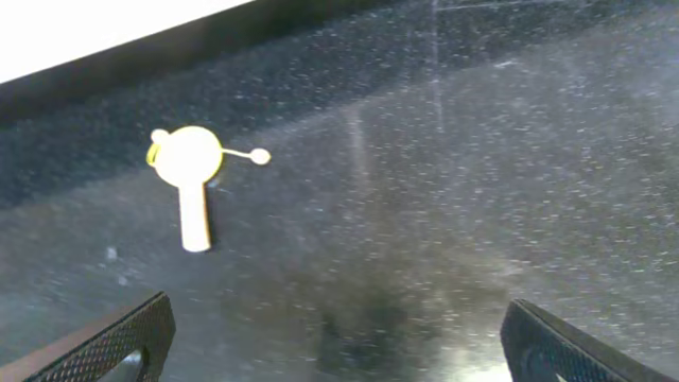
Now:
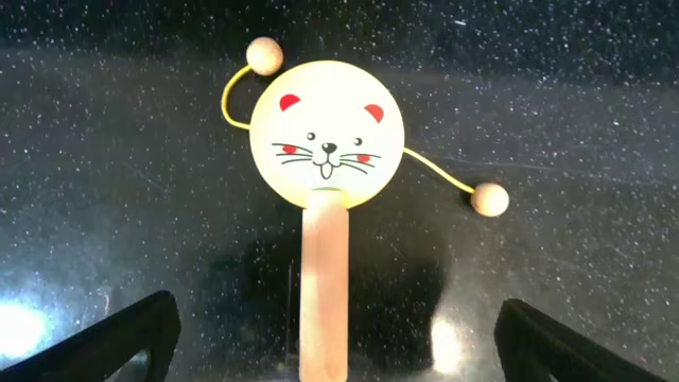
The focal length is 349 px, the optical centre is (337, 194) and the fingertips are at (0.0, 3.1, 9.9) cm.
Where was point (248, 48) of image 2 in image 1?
[152, 135]
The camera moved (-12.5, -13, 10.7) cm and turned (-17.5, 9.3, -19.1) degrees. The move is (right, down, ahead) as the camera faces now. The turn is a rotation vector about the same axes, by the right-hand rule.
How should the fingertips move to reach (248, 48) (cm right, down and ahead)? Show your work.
In image 1: (152, 135)
Lens distortion: small
Corrected for the turn = (152, 135) rotated by (17.5, -9.3, 19.1) degrees = (97, -85)
Shift in x = 97 - 248 = -151 px
Pixels from centre = 97 - 337 = -240 px
Depth = (focal length × move right - pixels from centre × move ahead) / shift = (349 × (-12.5) - (-240) × 10.7) / (-151) = (-4362.5 - (-2568)) / (-151) = -1794.5 / (-151) = 11.9 cm
Right of the camera = (x - centre x) × depth / focal length = (248 - 337) × 11.9 / 349 = -3.0 cm
Down from the camera = (y - centre y) × depth / focal length = (48 - 194) × 11.9 / 349 = -5.0 cm
From the fingertips = (right, down, depth) - fingertips = (-3.0, -5.0, 11.9) - (0.0, 3.1, 9.9) = (-3.0, -8.1, 2.0) cm
Would the fingertips close on that exact spot? no
